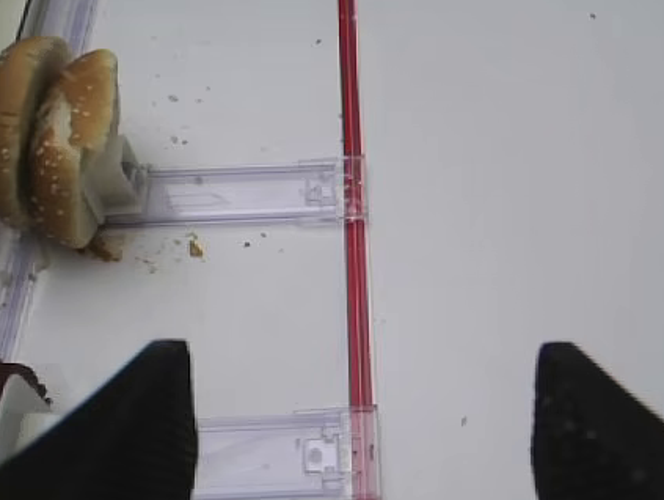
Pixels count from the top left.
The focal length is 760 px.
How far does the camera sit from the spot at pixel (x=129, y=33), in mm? 465 mm
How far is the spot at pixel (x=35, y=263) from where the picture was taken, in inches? 15.2 in
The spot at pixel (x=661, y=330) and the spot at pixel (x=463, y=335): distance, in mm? 92 mm
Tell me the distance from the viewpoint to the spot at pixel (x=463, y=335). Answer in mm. 359 mm
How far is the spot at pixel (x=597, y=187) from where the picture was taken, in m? 0.397 m
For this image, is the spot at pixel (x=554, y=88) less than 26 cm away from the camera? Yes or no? no
